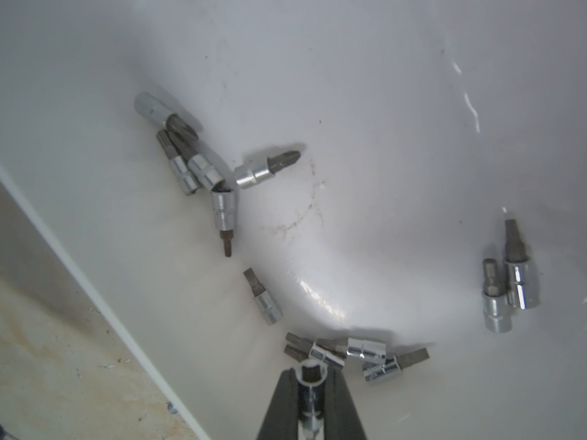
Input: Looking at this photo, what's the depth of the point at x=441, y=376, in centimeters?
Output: 13.4cm.
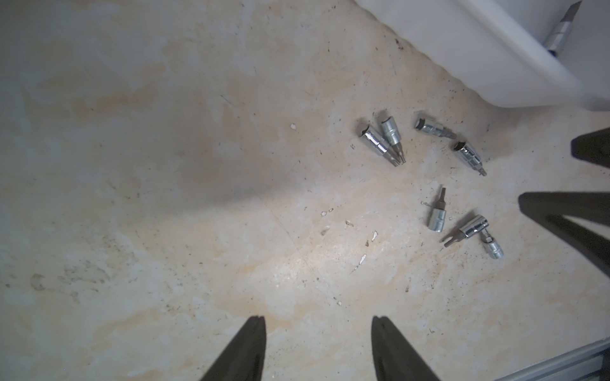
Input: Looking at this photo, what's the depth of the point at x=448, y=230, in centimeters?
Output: 18.9cm.
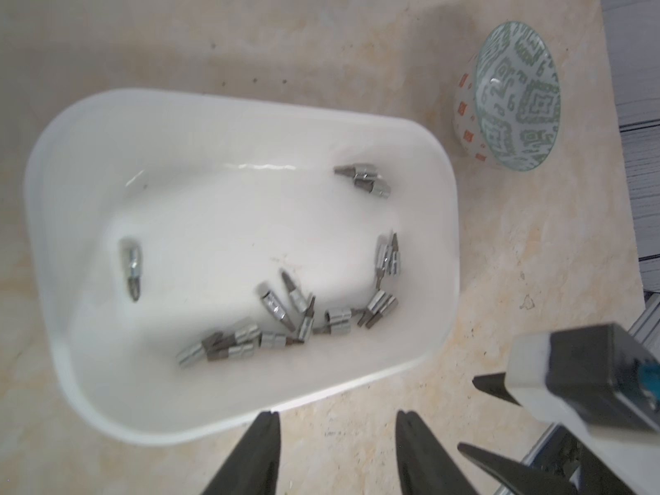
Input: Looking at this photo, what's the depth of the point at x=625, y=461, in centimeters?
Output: 11.1cm.
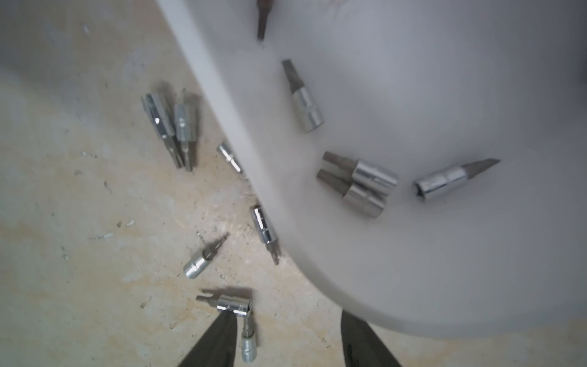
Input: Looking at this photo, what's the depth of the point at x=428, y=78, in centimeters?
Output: 9.9cm.
